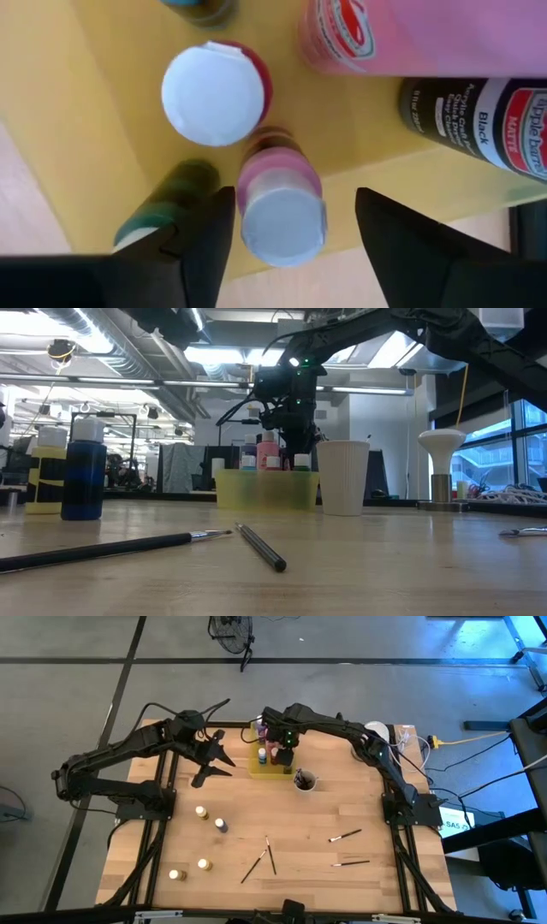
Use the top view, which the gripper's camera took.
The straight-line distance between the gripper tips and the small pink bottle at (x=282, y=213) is 28 millimeters.
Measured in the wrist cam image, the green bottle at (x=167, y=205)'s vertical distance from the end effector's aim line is 8 millimeters down.
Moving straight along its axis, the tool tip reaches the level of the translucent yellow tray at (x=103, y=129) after 72 millimeters.
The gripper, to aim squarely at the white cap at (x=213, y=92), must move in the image up.
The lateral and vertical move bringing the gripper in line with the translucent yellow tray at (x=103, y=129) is 117 millimeters to the left and 8 millimeters up.
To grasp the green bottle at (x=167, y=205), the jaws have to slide left.
